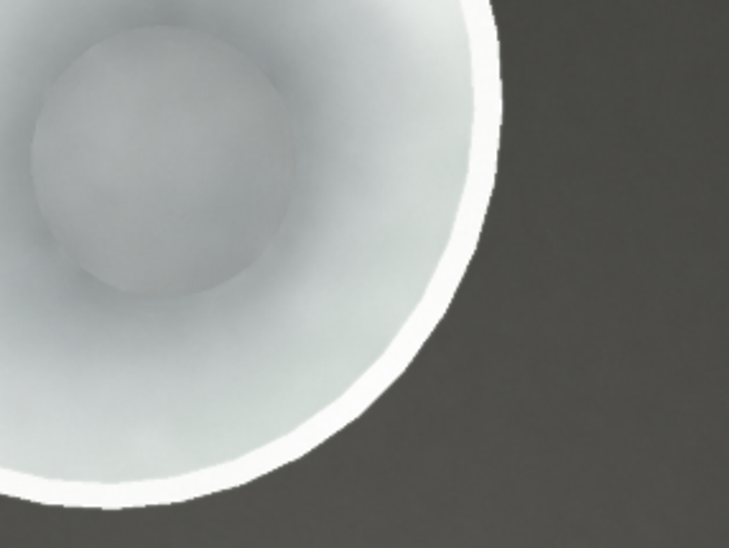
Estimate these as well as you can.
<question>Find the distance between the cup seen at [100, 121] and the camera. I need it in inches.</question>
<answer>8.9 inches.</answer>
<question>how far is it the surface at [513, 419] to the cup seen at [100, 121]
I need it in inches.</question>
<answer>4.5 inches.</answer>
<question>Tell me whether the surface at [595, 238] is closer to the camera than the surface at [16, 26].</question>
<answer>No.</answer>
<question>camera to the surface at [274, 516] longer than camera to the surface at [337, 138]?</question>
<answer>Yes.</answer>
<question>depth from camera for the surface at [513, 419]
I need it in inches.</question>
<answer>9.6 inches.</answer>
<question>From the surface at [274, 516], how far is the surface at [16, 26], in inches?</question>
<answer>4.7 inches.</answer>
